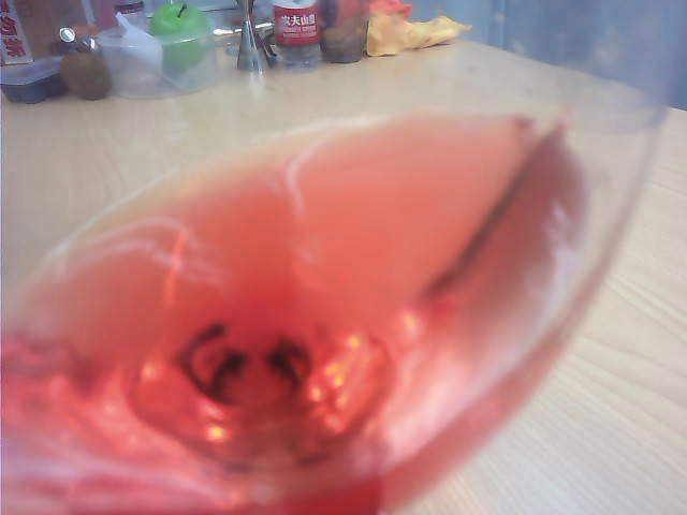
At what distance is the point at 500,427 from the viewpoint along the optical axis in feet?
0.662

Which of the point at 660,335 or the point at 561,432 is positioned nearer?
the point at 561,432

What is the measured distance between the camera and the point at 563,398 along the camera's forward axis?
21.3 cm

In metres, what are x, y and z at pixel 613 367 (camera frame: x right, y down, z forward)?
(0.122, 0.052, 0.228)

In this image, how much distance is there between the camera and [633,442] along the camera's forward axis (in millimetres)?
193

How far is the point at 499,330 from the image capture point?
23.7cm

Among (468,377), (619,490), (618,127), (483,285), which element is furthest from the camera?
(618,127)

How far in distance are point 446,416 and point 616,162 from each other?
32.5 cm

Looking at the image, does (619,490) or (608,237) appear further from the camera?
(608,237)

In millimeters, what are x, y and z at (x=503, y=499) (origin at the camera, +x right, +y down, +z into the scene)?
(55, 87, 175)

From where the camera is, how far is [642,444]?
0.192 meters

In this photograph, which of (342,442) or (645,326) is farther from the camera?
(645,326)

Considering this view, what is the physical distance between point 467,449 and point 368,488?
1.67 inches

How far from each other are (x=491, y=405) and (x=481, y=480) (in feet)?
0.102

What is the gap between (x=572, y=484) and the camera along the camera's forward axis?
179 mm

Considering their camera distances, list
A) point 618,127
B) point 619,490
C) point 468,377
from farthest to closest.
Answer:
point 618,127 > point 468,377 > point 619,490

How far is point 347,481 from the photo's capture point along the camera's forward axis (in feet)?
0.567

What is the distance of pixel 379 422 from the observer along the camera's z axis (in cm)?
19.3

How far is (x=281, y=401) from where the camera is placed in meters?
0.202

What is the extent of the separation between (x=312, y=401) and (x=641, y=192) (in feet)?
1.061

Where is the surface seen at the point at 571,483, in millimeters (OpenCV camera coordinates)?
(81, 83, 179)

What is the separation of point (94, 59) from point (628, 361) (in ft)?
1.986

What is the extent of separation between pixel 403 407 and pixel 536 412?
0.190ft
